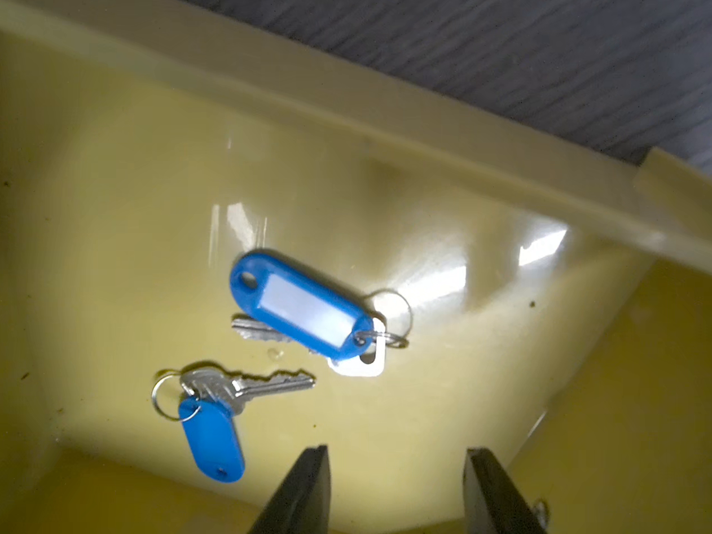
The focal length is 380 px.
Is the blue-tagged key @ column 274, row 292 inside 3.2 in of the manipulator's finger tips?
yep
